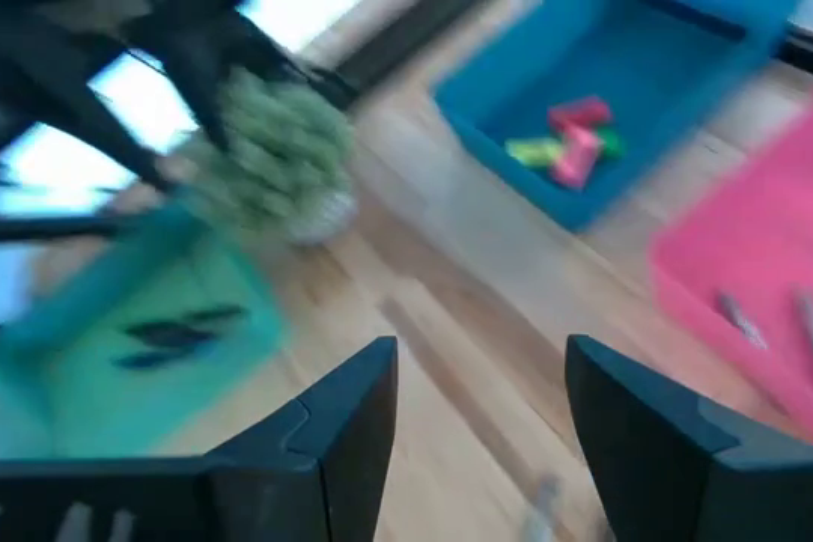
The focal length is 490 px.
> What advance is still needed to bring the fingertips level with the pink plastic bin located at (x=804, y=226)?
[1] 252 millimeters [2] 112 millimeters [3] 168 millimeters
1
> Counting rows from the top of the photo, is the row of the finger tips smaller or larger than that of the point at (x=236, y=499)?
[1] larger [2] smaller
2
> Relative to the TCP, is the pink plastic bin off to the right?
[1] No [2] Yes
2
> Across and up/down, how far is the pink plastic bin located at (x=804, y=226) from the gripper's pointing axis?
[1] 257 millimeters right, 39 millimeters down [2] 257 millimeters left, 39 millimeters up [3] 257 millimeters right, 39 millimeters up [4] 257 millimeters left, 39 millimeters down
1
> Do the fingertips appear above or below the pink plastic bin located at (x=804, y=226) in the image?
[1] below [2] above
1
